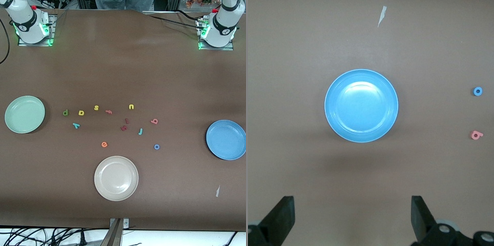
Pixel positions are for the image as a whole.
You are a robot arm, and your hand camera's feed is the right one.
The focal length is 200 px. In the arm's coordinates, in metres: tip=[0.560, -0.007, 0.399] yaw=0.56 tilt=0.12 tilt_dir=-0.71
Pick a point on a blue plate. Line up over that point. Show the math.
Blue plate: at (361, 105)
Going straight down, the gripper lands at: (356, 118)
Gap right in the image ≈ 0.013 m
Gap up in the image ≈ 0.034 m
Image right, in the arm's axes = (cos(yaw), sin(yaw)) = (cos(0.56), sin(0.56)) = (0.847, 0.531)
Image up, in the arm's axes = (-sin(yaw), cos(yaw)) = (-0.531, 0.847)
Move = gap right × image right + gap up × image up = 0.013 × (0.847, 0.531) + 0.034 × (-0.531, 0.847) = (-0.007, 0.036) m
Target = tip + move = (0.560, -0.007) + (-0.007, 0.036) = (0.553, 0.029) m
Distance to move = √((-0.007)² + 0.036²) = 0.037 m
Lined up before the move (within 0.02 m)? 0.037 ≥ 0.02, so no
